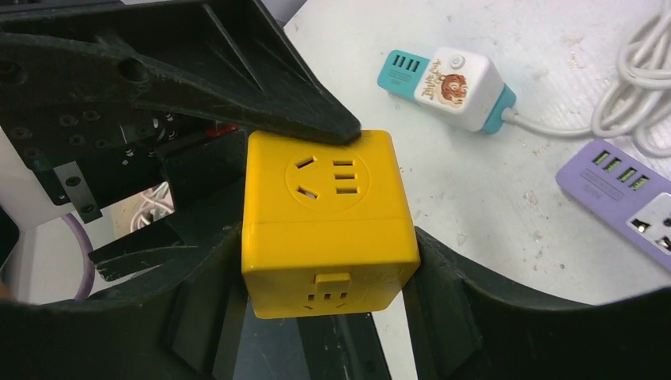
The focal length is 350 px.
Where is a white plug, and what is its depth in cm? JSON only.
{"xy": [453, 83], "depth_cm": 30.5}
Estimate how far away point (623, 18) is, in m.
0.303
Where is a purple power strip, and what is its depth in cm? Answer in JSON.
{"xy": [618, 188], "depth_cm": 26.8}
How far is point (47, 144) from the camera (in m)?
0.132
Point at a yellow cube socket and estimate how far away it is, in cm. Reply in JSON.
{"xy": [331, 255], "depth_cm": 10.9}
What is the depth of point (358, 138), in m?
0.137
